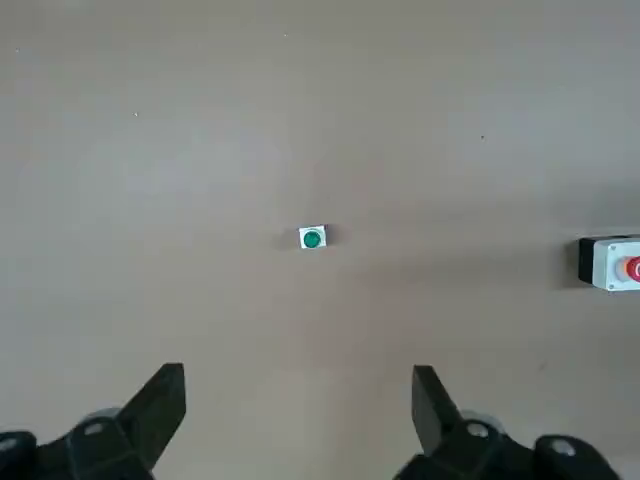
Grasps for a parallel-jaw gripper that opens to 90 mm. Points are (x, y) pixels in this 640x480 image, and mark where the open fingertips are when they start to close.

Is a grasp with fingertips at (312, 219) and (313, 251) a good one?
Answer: Yes

